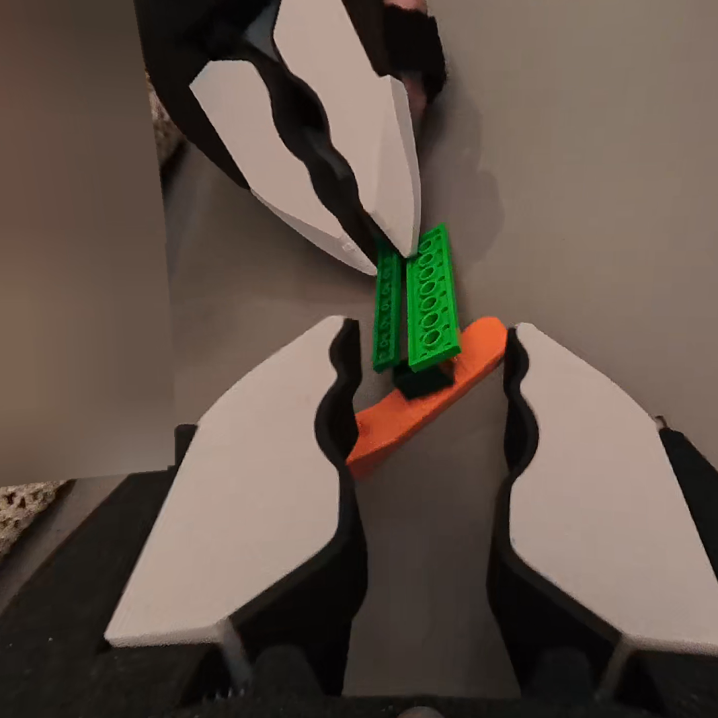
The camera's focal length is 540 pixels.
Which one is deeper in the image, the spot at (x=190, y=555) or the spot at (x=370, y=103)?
The spot at (x=370, y=103) is more distant.
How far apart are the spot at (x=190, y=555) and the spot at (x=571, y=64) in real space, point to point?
Best guess: 0.201 metres.
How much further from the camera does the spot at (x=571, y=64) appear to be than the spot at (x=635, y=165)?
Around 0.032 metres deeper.
